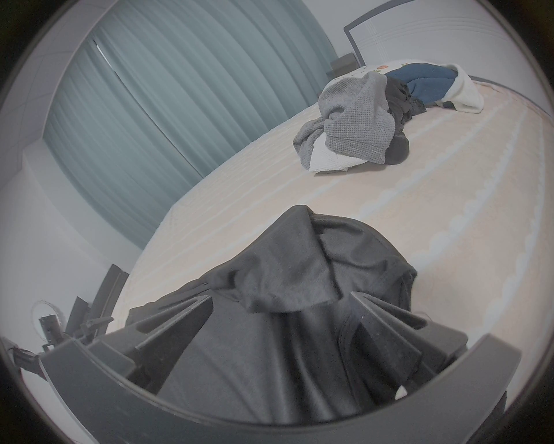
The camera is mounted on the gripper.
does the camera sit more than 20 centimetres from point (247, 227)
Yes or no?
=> Yes
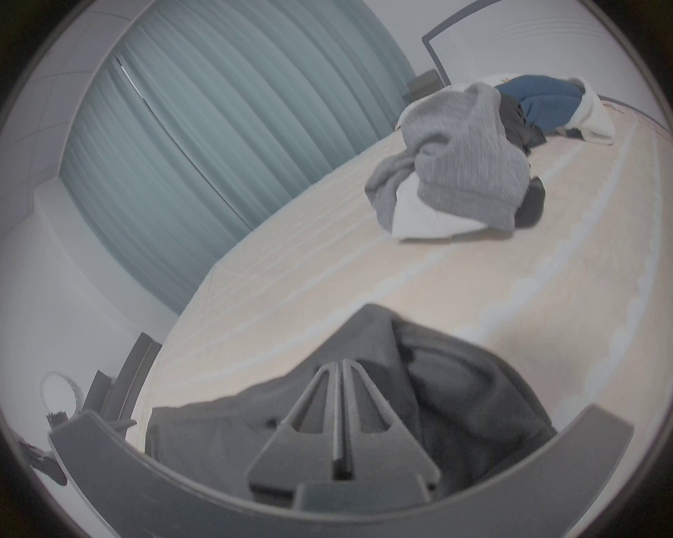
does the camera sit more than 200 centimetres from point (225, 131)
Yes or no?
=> No
